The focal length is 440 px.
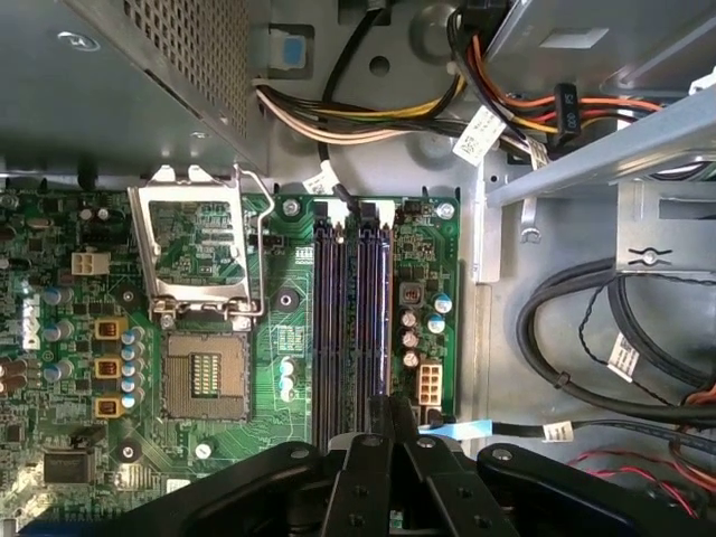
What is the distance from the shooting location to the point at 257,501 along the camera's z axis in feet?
0.30

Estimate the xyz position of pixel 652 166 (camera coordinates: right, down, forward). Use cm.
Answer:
(9.5, -3.4, 14.1)

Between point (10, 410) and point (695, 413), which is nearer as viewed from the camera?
point (695, 413)

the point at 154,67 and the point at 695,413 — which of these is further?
the point at 695,413

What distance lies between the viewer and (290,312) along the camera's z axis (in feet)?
0.69

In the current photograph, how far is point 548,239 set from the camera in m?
0.22

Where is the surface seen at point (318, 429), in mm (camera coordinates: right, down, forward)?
(-19, 73, 206)

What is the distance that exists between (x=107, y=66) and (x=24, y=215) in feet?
0.53

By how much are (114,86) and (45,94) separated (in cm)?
2.1

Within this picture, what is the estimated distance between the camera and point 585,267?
213 millimetres

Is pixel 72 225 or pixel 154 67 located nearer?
pixel 154 67

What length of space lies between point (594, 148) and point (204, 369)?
18.2 cm

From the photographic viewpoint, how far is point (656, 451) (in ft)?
0.72

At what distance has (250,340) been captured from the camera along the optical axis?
208 mm

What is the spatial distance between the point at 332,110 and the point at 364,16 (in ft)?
0.17

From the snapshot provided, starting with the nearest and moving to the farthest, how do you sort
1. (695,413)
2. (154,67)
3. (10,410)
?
(154,67) → (695,413) → (10,410)

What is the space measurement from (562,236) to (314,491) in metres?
0.18

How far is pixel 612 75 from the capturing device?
0.582 feet

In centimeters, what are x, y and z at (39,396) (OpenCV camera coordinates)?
(-15.3, 5.9, 21.0)

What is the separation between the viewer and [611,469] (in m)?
0.22

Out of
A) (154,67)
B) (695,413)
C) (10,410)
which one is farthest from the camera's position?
(10,410)

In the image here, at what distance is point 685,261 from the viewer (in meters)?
0.17

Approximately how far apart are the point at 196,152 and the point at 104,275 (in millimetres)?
89
